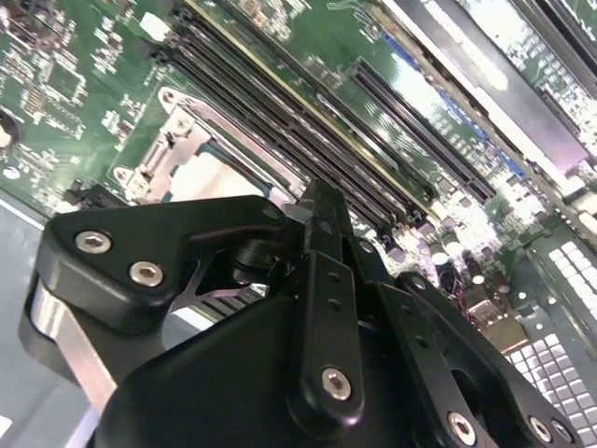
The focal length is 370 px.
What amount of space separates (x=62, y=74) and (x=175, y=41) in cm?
7.0

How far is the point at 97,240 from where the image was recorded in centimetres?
7.3

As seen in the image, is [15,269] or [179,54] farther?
[15,269]

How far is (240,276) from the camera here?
0.355ft

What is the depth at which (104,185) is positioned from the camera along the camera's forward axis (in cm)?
21.3

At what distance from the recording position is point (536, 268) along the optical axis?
0.615 feet

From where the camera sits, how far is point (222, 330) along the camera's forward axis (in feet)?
0.24

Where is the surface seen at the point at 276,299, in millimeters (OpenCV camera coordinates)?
(-5, 18, 86)

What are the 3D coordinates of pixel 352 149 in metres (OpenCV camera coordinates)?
(0.027, -0.035, 0.181)

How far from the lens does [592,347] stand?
0.14m

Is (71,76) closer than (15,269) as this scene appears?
Yes

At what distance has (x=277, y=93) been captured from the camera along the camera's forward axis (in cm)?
17.1

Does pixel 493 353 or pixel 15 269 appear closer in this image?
pixel 493 353

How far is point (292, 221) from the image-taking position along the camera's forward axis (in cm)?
12.3

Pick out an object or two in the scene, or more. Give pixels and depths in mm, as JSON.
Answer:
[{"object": "cpu", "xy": [219, 173], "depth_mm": 189}]

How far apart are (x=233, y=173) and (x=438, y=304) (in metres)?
0.12

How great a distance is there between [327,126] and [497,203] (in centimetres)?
9.6

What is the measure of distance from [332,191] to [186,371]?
105mm
